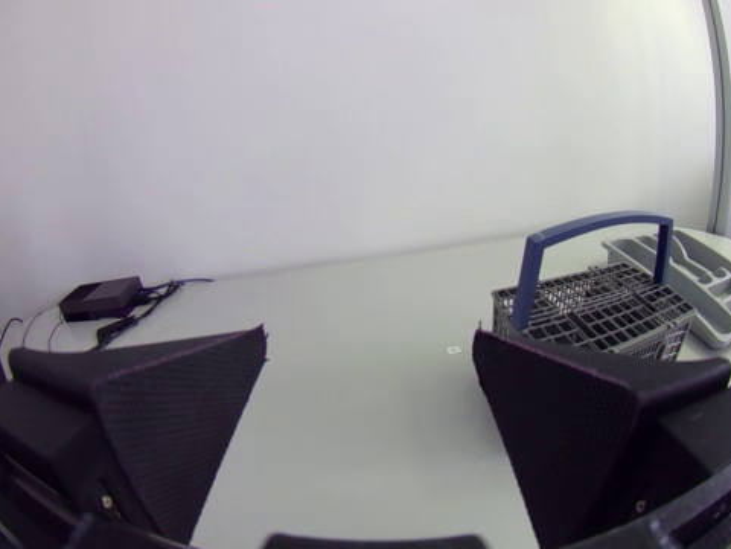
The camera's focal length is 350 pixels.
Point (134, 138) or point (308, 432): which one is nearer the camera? point (308, 432)
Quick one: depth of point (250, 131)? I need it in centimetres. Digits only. 67.4
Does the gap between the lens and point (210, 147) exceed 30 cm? Yes
